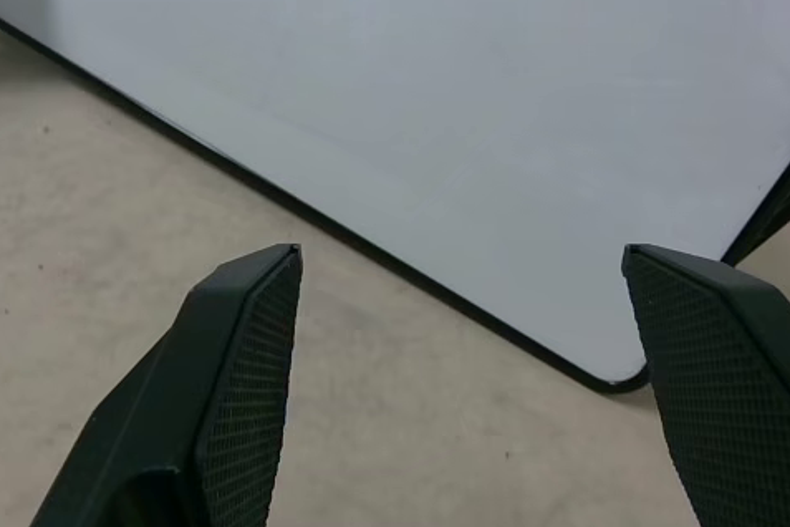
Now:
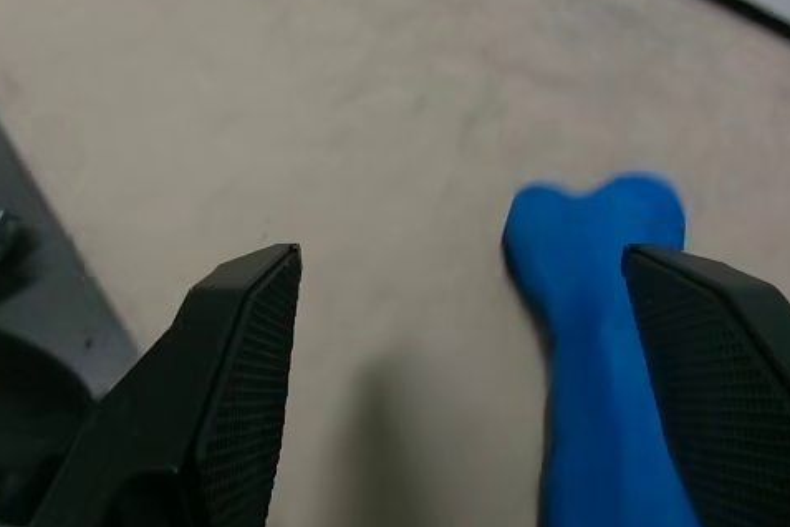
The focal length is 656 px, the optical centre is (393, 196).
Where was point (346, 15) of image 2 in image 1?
[68, 327]
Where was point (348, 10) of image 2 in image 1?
[71, 321]
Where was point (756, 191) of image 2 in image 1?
[469, 513]
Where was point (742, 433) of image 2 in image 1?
on the gripper
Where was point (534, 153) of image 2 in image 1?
hidden
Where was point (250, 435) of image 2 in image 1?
on the gripper
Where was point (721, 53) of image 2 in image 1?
[443, 354]
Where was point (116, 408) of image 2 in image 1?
on the gripper
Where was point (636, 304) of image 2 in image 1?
on the gripper
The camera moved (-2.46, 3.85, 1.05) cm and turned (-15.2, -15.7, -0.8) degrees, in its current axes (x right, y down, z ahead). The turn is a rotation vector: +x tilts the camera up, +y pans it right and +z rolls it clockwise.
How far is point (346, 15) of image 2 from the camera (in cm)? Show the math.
In image 1: (68, 327)
Lens distortion: small
With the camera's turn undone = (68, 327) rotated by (15.2, 15.7, 0.8) degrees = (273, 144)
Parallax in y = 144 - 15 = 129 px
Pixels from centre = 144 - 196 = -52 px
Depth = (focal length · move down - pixels from centre · move ahead) / parallax = (656 · 3.85 - (-52) · 1.05) / 129 = (2525.6 - (-54.6)) / 129 = 2580.2 / 129 = 20.0 cm
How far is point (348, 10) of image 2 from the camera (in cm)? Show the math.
In image 1: (71, 321)
Lens distortion: small
With the camera's turn undone = (71, 321) rotated by (15.2, 15.7, 0.8) degrees = (275, 138)
Parallax in y = 138 - 10 = 128 px
Pixels from centre = 138 - 196 = -58 px
Depth = (focal length · move down - pixels from centre · move ahead) / parallax = (656 · 3.85 - (-58) · 1.05) / 128 = (2525.6 - (-60.9)) / 128 = 2586.5 / 128 = 20.2 cm
